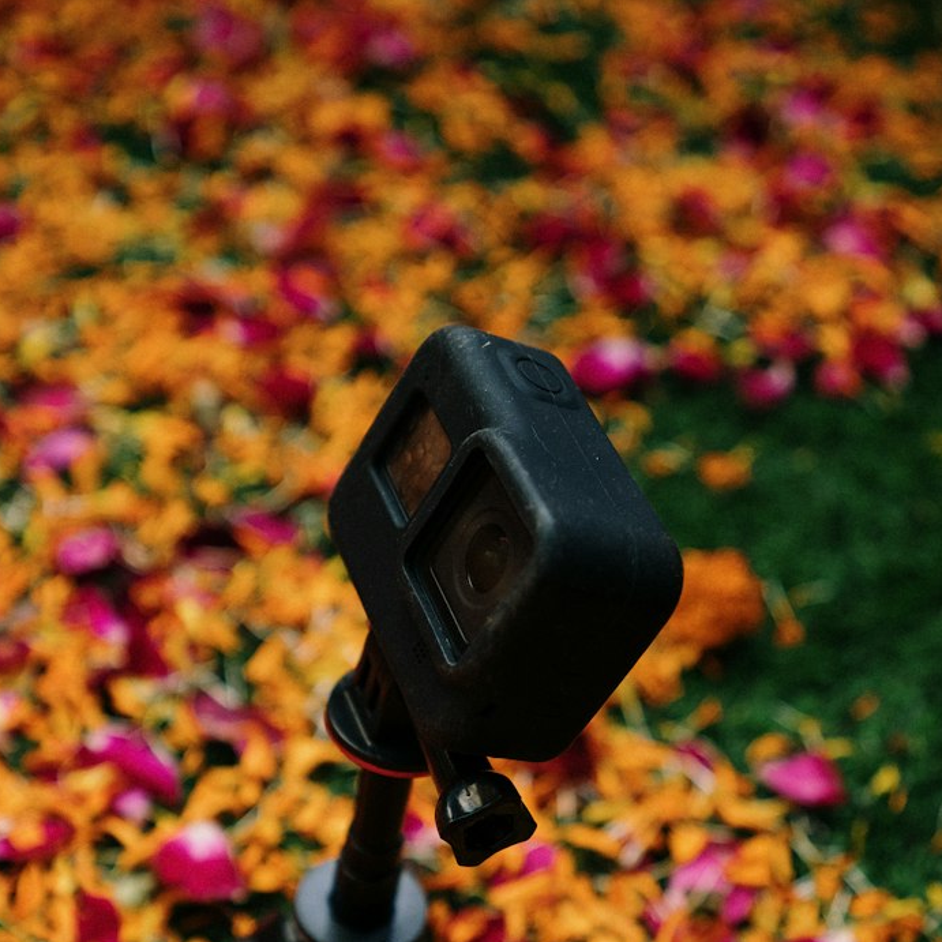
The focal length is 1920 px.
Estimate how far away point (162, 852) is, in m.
0.49
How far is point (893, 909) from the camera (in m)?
0.51
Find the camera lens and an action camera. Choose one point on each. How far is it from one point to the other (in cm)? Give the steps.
Camera lens: pixel (472, 555), depth ≈ 31.3 cm
Action camera: pixel (499, 550), depth ≈ 30.7 cm
Difference across the image ≈ 0.4 cm
Depth difference = 31.3 - 30.7 = 0.6 cm
Straight-line distance = √(difference across the image² + depth difference²) = √(0.4² + 0.6²) = 0.7 cm
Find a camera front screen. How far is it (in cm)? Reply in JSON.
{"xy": [417, 458], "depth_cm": 33.2}
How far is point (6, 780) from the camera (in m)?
0.51
